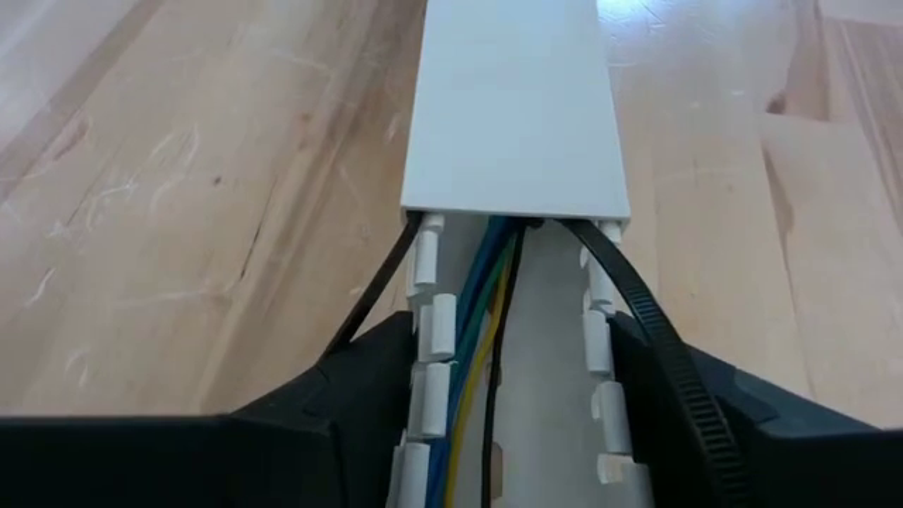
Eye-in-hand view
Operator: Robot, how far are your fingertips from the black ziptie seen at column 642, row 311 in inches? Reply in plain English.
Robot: The gap from the gripper tips to the black ziptie seen at column 642, row 311 is around 1.5 in.
